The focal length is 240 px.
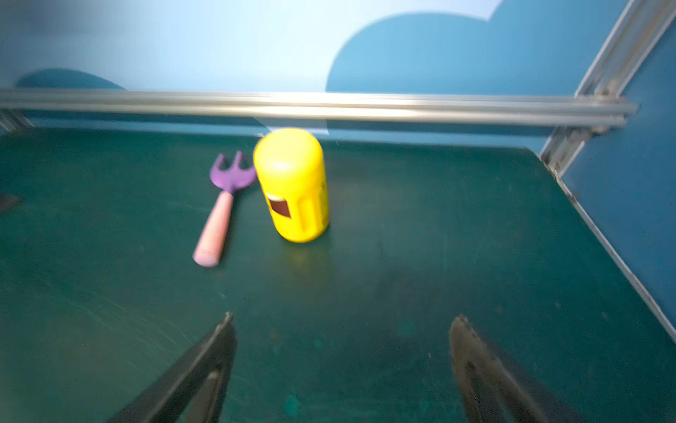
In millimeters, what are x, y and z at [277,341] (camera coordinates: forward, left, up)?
(241, 61, -131)

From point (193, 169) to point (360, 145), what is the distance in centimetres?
33.3

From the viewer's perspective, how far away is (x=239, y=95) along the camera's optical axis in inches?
17.09

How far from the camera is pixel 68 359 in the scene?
236 mm

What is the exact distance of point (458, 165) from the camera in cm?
42.4

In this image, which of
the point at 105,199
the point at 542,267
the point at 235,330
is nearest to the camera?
the point at 235,330

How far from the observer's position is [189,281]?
0.291 metres

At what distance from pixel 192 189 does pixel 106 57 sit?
0.306m

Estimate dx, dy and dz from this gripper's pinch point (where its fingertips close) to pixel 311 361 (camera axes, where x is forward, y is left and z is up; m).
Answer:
(0.133, 0.026, -0.092)

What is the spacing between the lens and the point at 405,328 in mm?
245

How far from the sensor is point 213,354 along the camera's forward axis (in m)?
0.080

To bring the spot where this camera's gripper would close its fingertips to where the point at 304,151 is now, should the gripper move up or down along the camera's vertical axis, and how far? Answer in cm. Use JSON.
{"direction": "up", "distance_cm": 10.2}

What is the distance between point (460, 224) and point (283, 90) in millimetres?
357

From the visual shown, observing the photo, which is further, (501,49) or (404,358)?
(501,49)

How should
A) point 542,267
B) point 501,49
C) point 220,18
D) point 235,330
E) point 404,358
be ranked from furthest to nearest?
1. point 220,18
2. point 501,49
3. point 542,267
4. point 235,330
5. point 404,358

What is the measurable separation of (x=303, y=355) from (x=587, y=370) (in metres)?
0.261

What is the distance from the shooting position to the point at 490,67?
329 millimetres

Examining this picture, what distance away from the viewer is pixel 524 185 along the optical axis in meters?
0.386

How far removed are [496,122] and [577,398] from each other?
31.5 centimetres

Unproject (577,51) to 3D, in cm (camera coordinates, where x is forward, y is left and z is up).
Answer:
(30.0, -30.6, 17.9)

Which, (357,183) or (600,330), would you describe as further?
(357,183)

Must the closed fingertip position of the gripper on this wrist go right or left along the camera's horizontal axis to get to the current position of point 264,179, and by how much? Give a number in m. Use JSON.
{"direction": "left", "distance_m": 0.077}

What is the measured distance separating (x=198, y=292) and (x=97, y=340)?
0.099 m

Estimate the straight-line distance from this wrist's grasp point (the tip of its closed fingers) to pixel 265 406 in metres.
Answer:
0.171

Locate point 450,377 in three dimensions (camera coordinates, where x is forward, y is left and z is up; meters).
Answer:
(0.215, -0.102, -0.148)

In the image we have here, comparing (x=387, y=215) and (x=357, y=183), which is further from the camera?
(x=357, y=183)

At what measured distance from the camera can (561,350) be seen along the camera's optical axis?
0.744 ft
